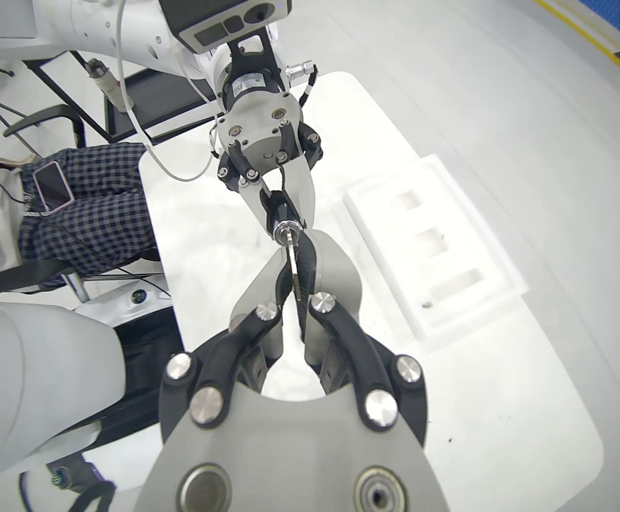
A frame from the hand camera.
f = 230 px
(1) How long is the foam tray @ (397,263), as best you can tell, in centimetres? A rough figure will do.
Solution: Approx. 31 cm
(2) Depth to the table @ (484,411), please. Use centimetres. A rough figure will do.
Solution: Approx. 36 cm
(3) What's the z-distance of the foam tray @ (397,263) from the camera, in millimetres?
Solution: Approx. 413 mm
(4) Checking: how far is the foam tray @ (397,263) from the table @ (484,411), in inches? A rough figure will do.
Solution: Approx. 11 in
